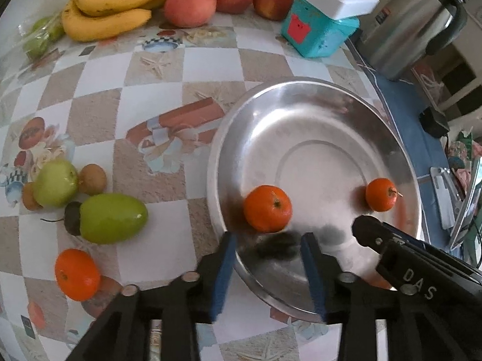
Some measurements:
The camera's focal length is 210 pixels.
How wide is the orange located at column 267, row 207, for grasping purposes? (Unit: metres) Just the number.
0.036
Measure the green fruit located at column 111, row 218 to the small brown fruit located at column 92, row 179, straight line. (Unit: metres) Just the number.
0.039
Which is at a greater distance from the camera, the small brown fruit located at column 92, row 179 or the steel bowl located at column 305, row 136?
steel bowl
